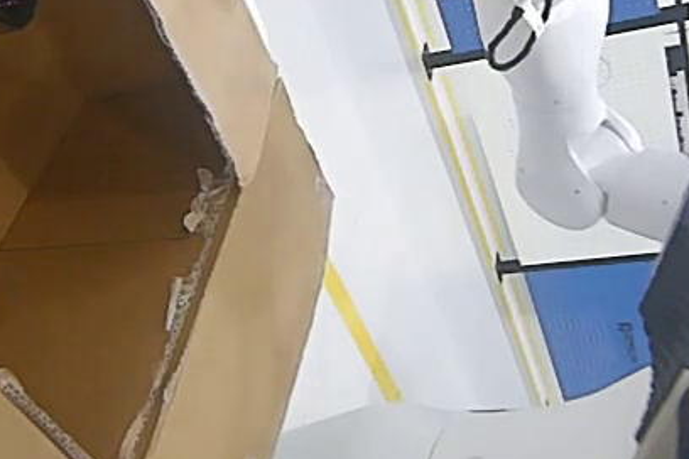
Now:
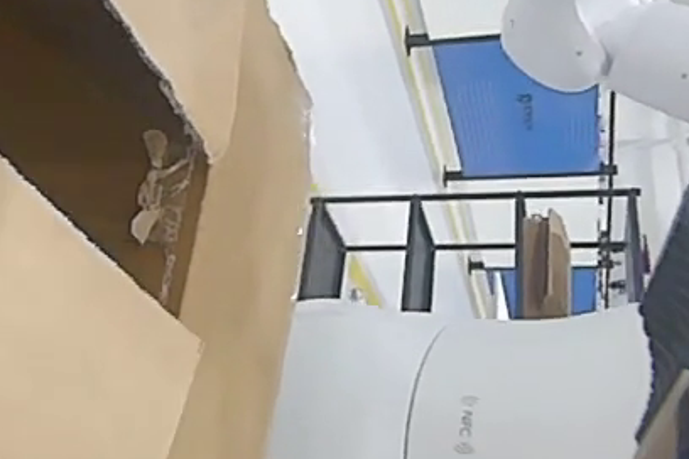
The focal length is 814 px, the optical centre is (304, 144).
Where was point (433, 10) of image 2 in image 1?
[522, 238]
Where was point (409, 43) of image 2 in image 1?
[501, 269]
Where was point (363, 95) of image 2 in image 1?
[454, 320]
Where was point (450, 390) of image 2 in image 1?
[459, 455]
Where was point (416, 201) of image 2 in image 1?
hidden
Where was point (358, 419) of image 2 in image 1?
out of view
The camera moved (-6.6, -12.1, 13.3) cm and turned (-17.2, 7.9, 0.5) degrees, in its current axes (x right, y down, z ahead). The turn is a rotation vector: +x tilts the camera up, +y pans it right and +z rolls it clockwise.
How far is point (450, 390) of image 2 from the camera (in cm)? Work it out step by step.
Match in image 1: (459, 455)
Lens distortion: small
With the camera's turn undone = (459, 455) rotated by (17.2, -7.9, -0.5) degrees = (340, 193)
Disparity in y = 193 - 390 = -197 px
Pixels from centre = 193 - 144 = 49 px
Depth = (focal length × move down - pixels from centre × move ahead) / disparity = (814 × (-12.1) - 49 × 13.3) / (-197) = (-9849.4 - 651.7) / (-197) = -10501.1 / (-197) = 53.3 cm
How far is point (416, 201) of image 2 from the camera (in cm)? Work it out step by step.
Match in image 1: hidden, so can't triangulate
Depth by eye ≈ 264.0 cm
